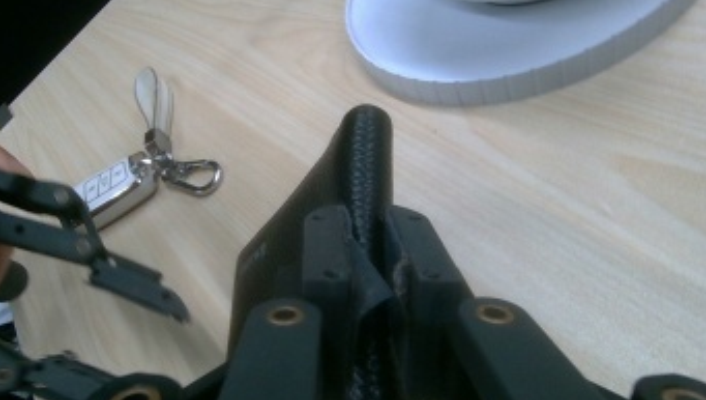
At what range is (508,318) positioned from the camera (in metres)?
0.07

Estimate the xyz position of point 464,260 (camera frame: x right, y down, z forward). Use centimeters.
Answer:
(4.2, 2.3, 17.4)

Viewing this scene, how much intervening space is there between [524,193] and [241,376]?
0.15 meters

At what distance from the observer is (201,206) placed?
248mm

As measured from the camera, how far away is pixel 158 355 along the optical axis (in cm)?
20.7

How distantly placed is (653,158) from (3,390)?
0.23 metres

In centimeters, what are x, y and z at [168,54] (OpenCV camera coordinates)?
(-14.9, -11.7, 35.6)

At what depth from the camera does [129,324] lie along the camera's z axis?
0.737ft

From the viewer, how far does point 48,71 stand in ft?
1.48

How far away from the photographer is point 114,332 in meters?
0.23

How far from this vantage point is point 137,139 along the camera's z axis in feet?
1.02

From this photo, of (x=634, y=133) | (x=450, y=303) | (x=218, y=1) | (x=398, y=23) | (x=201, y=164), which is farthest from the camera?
(x=218, y=1)

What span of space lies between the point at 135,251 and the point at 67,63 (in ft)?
0.99

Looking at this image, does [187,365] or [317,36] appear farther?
[317,36]

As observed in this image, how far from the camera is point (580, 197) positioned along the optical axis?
16.9 cm

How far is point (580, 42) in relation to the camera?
187 mm

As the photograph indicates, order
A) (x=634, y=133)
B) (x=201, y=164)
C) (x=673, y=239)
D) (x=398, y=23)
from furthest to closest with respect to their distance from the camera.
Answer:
(x=201, y=164)
(x=398, y=23)
(x=634, y=133)
(x=673, y=239)

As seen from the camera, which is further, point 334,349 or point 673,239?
point 673,239

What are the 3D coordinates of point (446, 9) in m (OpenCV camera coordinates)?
(0.046, -0.095, 0.230)

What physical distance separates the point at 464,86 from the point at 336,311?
15.4cm

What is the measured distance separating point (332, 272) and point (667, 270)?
0.406ft

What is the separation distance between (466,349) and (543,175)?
131 millimetres

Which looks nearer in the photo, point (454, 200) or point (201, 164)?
point (454, 200)
